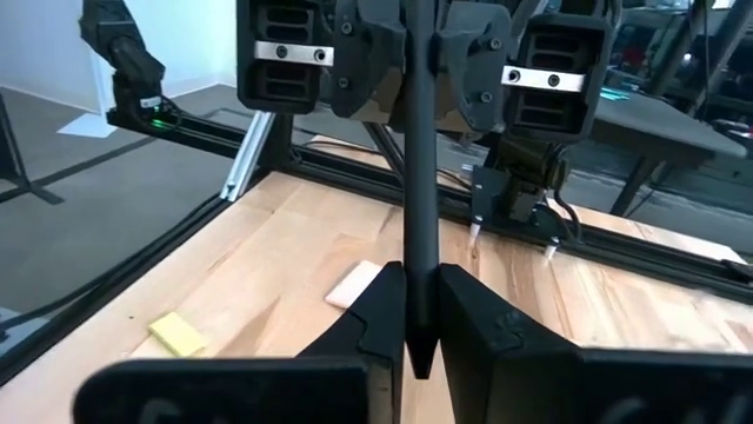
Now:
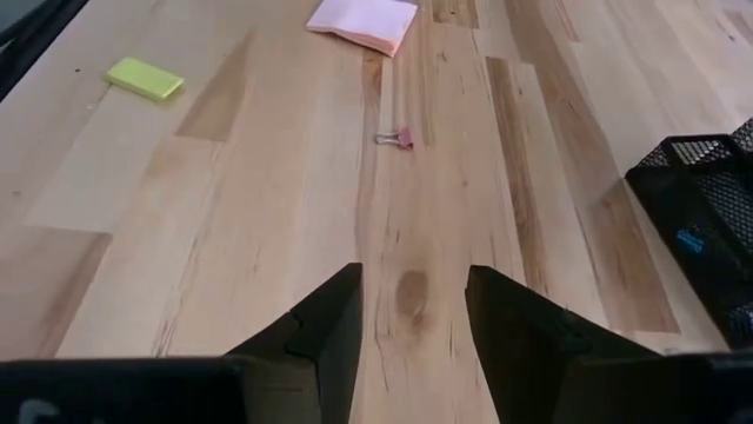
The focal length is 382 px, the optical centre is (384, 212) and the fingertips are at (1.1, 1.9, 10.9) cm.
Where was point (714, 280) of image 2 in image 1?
out of view
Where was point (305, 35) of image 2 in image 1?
[322, 308]
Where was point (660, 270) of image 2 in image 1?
out of view
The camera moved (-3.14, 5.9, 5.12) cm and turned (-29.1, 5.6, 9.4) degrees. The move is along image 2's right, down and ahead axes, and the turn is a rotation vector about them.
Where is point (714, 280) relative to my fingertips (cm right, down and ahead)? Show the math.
Match in image 1: out of view, so can't triangulate
Depth by eye ≈ 22.2 cm
Right of the camera ≈ 19.4 cm
Down from the camera ≈ 4.0 cm
Offset = (right, down, depth) − fingertips = (19.4, 4.0, 22.2) − (1.1, 1.9, 10.9) = (18.3, 2.1, 11.3) cm
Between the fingers? no
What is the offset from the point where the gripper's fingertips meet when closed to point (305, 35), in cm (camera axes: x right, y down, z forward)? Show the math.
Match in image 1: (322, 308)
Lens distortion: small
Without the rotation = (322, 308) rotated by (29.1, -5.6, -9.4) degrees = (283, 123)
Parallax in y = 123 − 35 = 88 px
Pixels from centre = 123 − 212 = -89 px
Depth = (focal length × move down − pixels from centre × move ahead) ÷ parallax = (382 × 5.9 − (-89) × 5.12) ÷ 88 = (2253.8 − (-455.68)) ÷ 88 = 2709.48 ÷ 88 = 30.8 cm
Right of the camera = (x − centre x) × depth ÷ focal length = (305 − 384) × 30.8 ÷ 382 = -6.4 cm
Down from the camera = (y − centre y) × depth ÷ focal length = (35 − 212) × 30.8 ÷ 382 = -14.3 cm
Offset = (right, down, depth) − fingertips = (-6.4, -14.3, 30.8) − (1.1, 1.9, 10.9) = (-7.5, -16.2, 19.9) cm
Between the fingers? no
